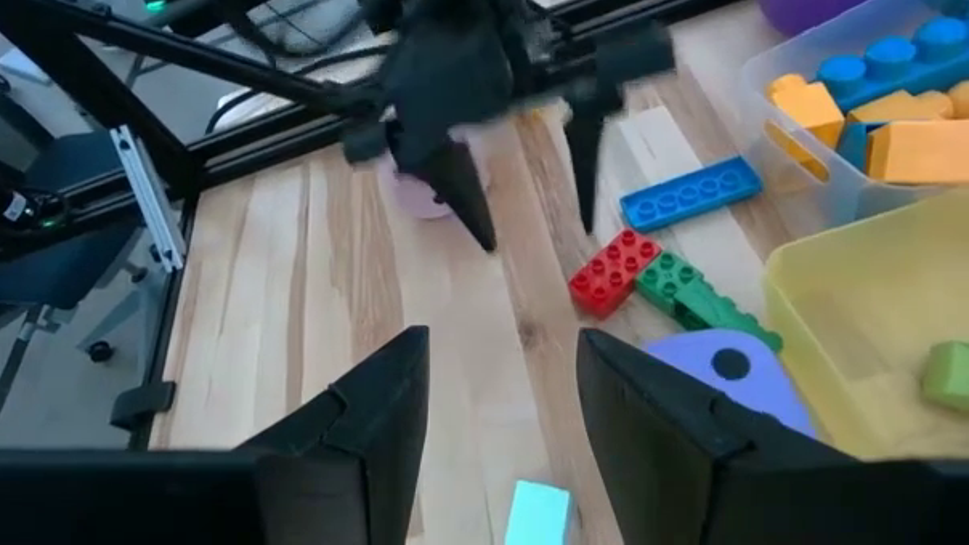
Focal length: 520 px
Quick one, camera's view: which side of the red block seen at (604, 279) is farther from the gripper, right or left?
right
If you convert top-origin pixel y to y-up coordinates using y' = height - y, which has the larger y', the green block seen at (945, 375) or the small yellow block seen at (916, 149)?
the small yellow block
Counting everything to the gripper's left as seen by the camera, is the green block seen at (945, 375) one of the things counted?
no
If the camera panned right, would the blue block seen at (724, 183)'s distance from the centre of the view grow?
no
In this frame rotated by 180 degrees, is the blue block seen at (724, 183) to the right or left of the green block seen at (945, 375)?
right
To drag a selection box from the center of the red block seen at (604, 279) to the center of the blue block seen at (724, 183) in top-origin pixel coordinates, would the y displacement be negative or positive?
negative
